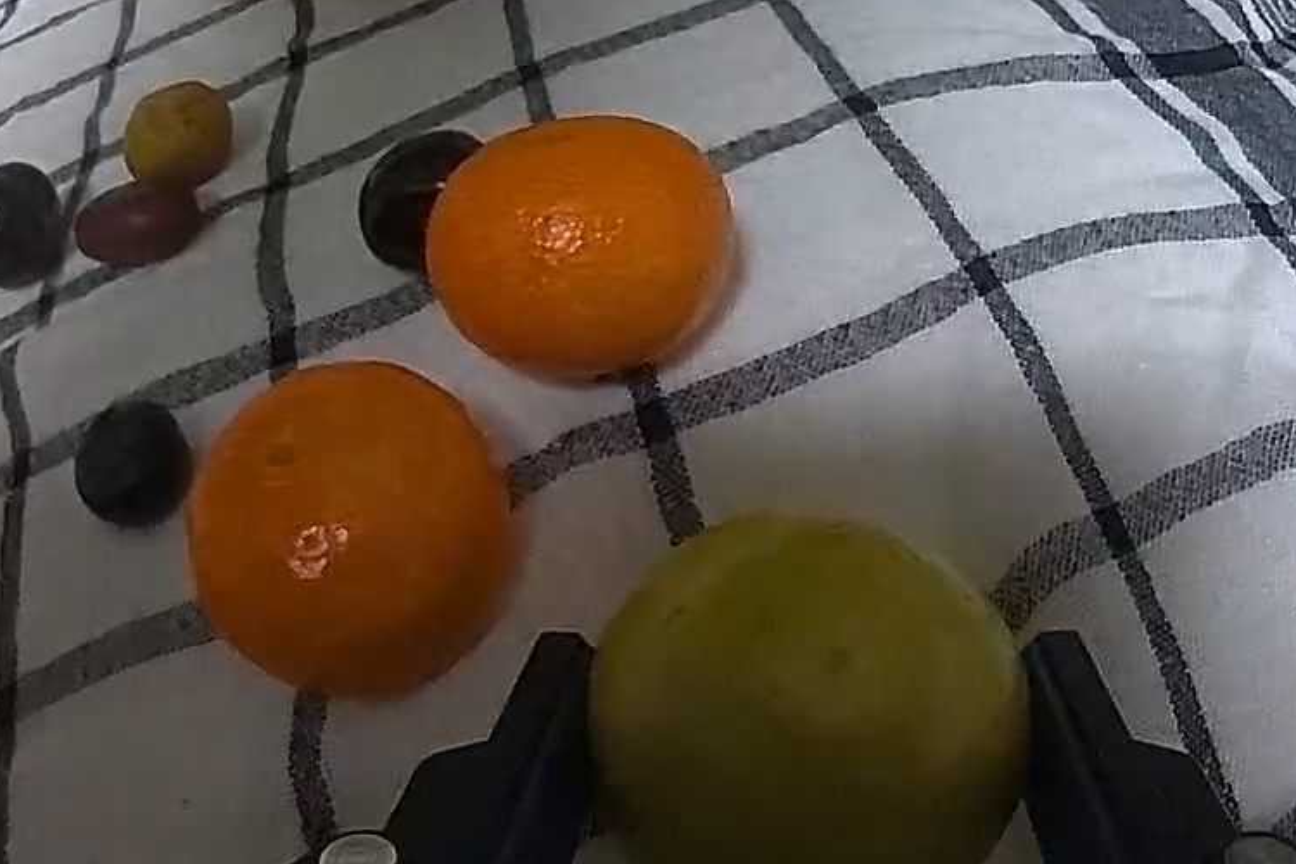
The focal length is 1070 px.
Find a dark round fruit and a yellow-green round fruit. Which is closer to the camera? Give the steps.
Dark round fruit: at (403, 184), depth ≈ 17.7 cm
Yellow-green round fruit: at (806, 705), depth ≈ 9.1 cm
Compare the depths: 9.1 < 17.7
Answer: yellow-green round fruit
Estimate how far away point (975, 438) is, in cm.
16.0
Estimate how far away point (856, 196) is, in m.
0.20
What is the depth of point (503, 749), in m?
0.09
